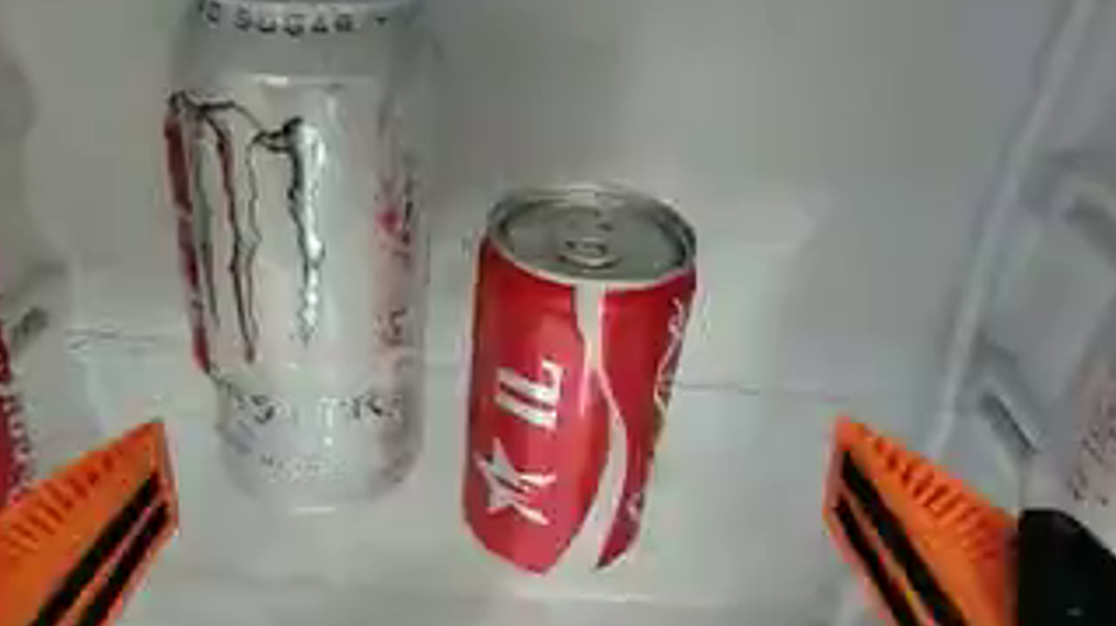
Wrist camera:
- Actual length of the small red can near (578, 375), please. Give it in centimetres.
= 10
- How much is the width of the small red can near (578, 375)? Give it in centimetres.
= 5
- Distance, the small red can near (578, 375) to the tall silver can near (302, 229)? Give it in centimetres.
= 8
